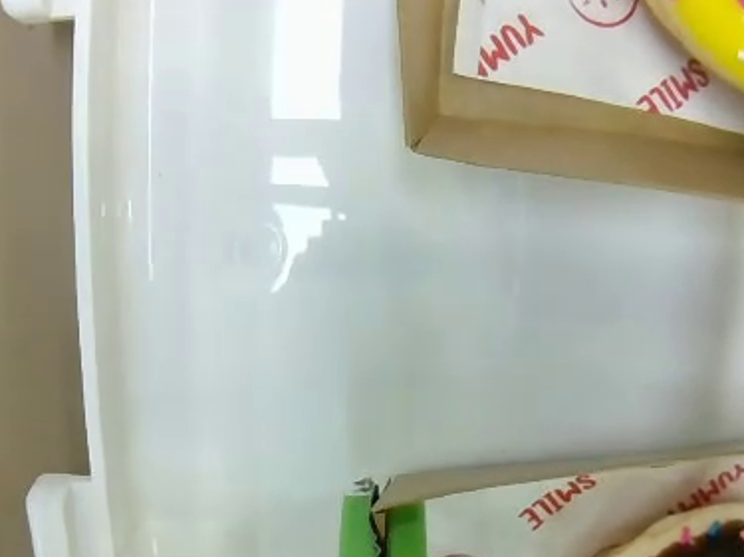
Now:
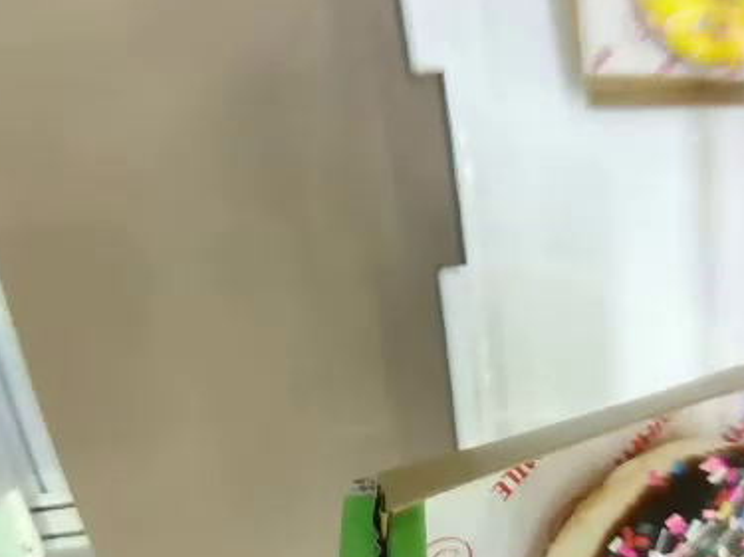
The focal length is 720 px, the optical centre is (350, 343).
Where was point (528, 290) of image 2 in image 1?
[254, 544]
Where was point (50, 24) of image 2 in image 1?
out of view
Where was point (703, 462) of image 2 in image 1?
moved
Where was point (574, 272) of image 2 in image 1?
hidden
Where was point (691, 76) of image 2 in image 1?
[728, 127]
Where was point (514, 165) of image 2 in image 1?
[247, 270]
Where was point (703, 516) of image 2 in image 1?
moved
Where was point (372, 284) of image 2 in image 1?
out of view
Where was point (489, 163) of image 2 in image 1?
[184, 256]
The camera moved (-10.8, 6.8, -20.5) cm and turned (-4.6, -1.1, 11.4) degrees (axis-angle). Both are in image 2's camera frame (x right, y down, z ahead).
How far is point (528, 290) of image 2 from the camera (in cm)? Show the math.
Same point in image 1: (254, 544)
Lens distortion: small
With the camera's turn undone = (254, 544) rotated by (4.6, 1.1, -11.4) degrees = (305, 496)
Shift in x = 305 - 528 = -223 px
Pixels from centre = 305 - 350 = -45 px
Depth = (focal length × move right - pixels from centre × move ahead) / shift = (720 × (-10.8) - (-45) × (-20.5)) / (-223) = (-7776 - 922.5) / (-223) = -8698.5 / (-223) = 39.0 cm
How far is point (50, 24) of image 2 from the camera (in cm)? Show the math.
Same point in image 1: out of view, so can't triangulate
Estimated depth ≈ 32.6 cm
